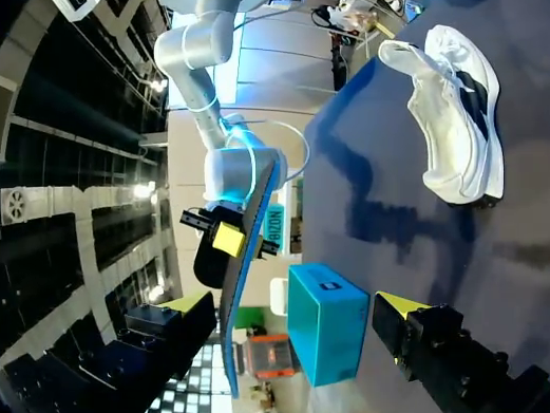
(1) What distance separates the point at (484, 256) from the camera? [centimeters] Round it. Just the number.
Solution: 20
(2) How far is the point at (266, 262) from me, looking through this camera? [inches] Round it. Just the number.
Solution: 103
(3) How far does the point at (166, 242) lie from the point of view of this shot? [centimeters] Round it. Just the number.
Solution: 593
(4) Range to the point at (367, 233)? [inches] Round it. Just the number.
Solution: 21
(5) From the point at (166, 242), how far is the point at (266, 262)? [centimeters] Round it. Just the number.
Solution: 454
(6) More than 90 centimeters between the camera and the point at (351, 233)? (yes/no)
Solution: No.
